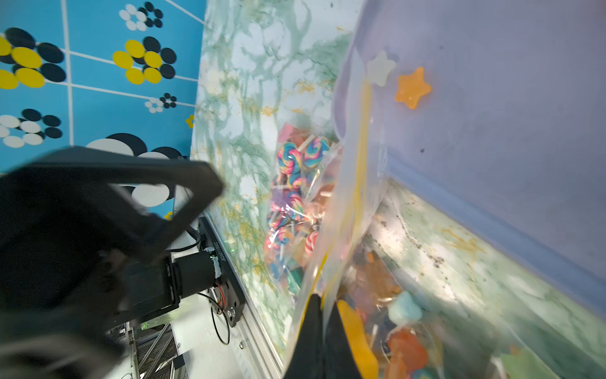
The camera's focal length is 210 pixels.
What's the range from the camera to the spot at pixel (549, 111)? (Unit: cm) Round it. 10
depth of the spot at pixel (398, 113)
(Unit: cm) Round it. 14
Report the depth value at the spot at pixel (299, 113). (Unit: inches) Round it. 9
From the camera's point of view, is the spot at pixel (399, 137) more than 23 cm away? No
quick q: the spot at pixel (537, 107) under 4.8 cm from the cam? No
